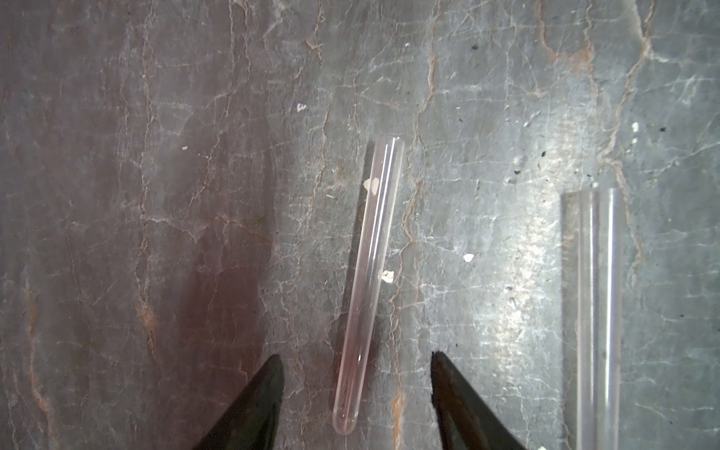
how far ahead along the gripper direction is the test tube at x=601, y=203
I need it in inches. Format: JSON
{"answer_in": 2.1}
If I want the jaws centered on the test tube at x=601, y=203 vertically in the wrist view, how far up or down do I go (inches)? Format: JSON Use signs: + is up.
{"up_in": 1.6}
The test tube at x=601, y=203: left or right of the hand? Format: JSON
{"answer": "right"}
